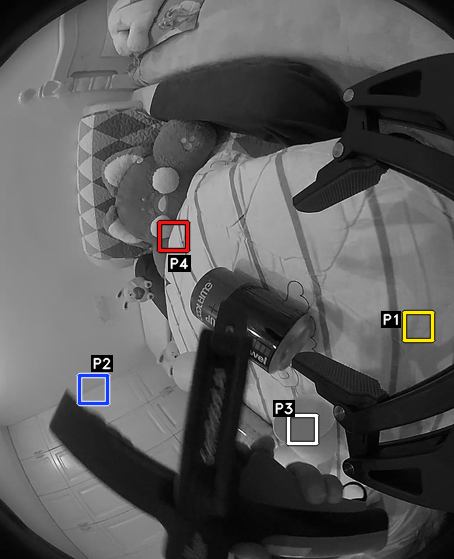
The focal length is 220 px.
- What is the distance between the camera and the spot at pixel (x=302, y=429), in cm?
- 18 centimeters
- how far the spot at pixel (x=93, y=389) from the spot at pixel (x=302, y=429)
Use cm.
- 222 centimeters
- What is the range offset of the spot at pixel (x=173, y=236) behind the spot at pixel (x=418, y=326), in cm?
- 21 centimeters
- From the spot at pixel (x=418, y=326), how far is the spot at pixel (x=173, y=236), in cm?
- 34 centimeters
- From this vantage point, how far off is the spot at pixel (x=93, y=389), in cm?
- 157 centimeters
